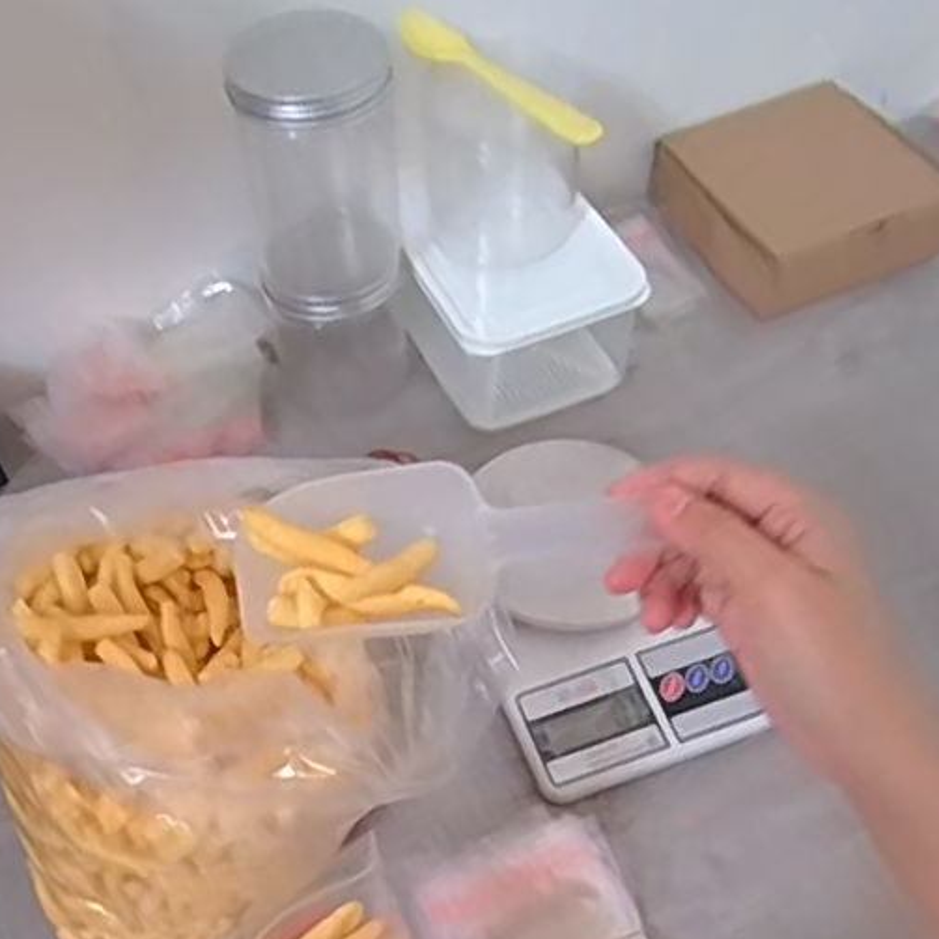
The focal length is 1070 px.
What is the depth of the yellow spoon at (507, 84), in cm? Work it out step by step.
Edge pixels: (398, 20), (602, 137)
Real span across the line of sight ≈ 13.2 cm
Span in the image = √((602 − 398)² + (137 − 20)²) = 235 px
Distance = focal length × real span / span in the image = 1070 × 13.2 / 235 = 60.1 cm
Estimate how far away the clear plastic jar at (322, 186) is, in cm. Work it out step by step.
Edge pixels: (300, 10), (336, 322)
Real span across the line of sight ≈ 18.7 cm
Span in the image = √((336 − 300)² + (322 − 10)²) = 314 px
Distance = focal length × real span / span in the image = 1070 × 18.7 / 314 = 63.7 cm
